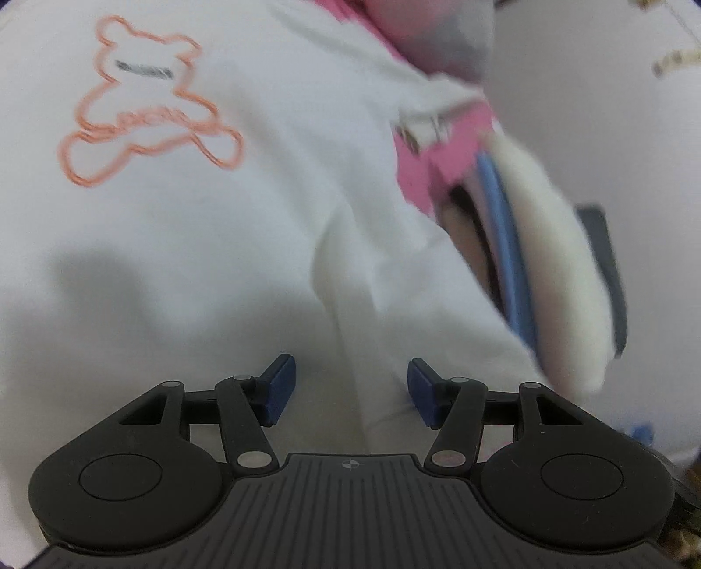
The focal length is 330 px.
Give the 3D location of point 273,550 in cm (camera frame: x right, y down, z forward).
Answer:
(-1.3, 4.1, 3.8)

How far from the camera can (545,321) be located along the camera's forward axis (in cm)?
28.2

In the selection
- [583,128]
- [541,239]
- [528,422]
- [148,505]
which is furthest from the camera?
[583,128]

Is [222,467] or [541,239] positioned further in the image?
[541,239]

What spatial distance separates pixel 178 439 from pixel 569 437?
0.304 feet

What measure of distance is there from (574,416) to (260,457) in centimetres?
8.1

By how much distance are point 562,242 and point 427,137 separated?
20.8 centimetres

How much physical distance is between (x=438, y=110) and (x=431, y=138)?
4.0cm

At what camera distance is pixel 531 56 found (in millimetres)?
979

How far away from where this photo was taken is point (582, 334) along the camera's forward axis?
0.262m

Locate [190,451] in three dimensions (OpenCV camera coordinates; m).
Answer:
(-0.036, 0.035, 0.058)

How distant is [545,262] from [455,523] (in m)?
0.303

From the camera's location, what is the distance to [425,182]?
14.91 inches

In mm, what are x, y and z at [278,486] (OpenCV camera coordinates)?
(-15, 37, 52)

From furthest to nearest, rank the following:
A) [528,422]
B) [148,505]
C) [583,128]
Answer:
[583,128] → [528,422] → [148,505]

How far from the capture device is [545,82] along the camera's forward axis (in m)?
0.971

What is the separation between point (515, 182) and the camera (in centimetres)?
30.8

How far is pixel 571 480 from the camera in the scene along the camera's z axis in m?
0.047

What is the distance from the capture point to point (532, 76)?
1002 mm

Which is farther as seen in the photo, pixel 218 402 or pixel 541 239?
pixel 541 239

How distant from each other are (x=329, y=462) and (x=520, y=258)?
0.308 meters

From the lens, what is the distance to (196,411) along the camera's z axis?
0.278 ft

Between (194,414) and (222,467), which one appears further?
(194,414)
